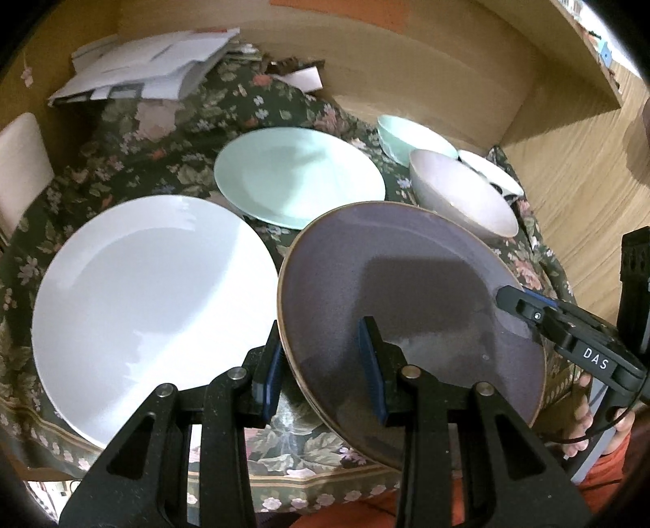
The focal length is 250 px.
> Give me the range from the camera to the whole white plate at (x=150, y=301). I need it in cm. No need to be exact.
14 cm
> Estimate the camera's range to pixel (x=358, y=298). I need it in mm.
145 mm
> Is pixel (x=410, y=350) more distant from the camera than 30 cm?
No
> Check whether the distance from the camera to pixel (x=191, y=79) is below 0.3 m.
Yes
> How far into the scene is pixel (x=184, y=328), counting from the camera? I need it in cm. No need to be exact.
14 cm
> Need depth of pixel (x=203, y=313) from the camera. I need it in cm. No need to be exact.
15 cm
